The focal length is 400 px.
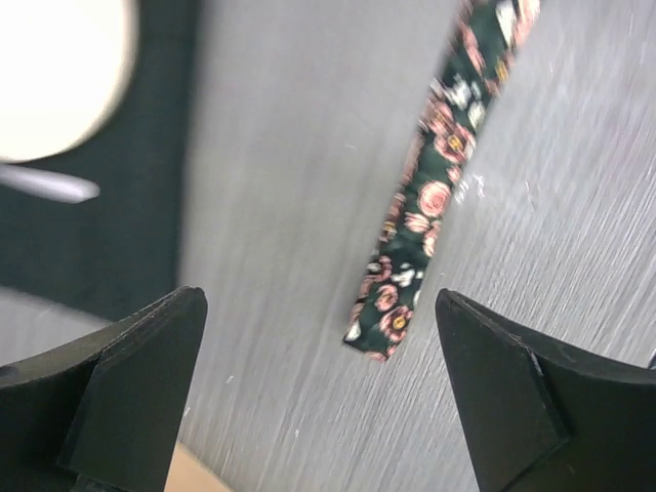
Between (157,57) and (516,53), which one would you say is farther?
(157,57)

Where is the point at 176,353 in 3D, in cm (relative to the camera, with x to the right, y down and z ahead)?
(-4.6, 3.2, 12.2)

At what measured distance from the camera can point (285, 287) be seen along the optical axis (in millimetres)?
328

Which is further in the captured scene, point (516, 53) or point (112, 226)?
point (112, 226)

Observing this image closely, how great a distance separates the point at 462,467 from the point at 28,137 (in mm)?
451

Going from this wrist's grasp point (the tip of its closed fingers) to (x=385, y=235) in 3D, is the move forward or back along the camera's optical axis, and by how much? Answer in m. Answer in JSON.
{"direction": "forward", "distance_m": 0.154}

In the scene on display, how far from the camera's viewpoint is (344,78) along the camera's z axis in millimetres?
297

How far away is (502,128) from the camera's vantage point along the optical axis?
282 millimetres

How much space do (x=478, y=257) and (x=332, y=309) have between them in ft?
0.388

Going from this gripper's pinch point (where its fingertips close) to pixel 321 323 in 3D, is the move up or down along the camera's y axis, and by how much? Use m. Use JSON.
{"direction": "down", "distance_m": 0.043}

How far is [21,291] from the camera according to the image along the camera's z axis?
367mm

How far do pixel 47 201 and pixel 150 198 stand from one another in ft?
0.333

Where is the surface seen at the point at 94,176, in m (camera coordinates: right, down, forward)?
(-0.196, -0.060, 0.333)

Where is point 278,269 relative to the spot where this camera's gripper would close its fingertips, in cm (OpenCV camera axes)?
(-3.8, -0.1, 17.8)

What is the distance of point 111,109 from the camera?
0.318 m

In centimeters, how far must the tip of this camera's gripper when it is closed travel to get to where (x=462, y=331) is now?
5.2

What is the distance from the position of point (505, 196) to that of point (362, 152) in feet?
0.357

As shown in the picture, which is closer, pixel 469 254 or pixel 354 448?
pixel 469 254

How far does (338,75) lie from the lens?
29.7 centimetres

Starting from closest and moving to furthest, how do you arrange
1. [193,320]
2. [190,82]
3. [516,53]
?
1. [193,320]
2. [516,53]
3. [190,82]

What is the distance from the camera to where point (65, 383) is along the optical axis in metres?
0.070

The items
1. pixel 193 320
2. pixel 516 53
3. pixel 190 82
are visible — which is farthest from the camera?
pixel 190 82

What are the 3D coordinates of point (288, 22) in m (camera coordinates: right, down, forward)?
(-0.030, -0.169, 0.298)

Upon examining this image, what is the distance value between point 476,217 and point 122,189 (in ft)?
0.922

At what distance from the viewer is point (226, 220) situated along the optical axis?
1.082ft

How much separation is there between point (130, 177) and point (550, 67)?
1.064ft

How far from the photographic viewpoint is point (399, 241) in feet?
0.966
